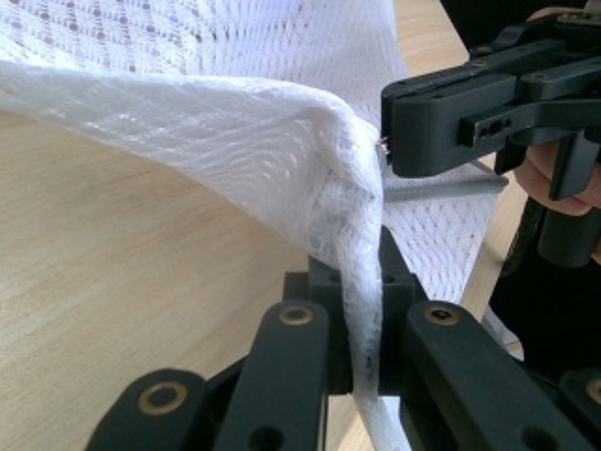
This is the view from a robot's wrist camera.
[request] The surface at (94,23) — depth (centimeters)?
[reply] 13.4 cm
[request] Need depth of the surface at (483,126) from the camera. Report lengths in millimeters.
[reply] 114 mm
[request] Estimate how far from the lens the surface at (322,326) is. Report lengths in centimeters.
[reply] 6.9 cm
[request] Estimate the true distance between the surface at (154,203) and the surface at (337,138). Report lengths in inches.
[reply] 3.1 in
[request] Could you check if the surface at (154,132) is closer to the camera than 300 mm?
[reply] yep
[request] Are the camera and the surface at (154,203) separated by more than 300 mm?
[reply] nope
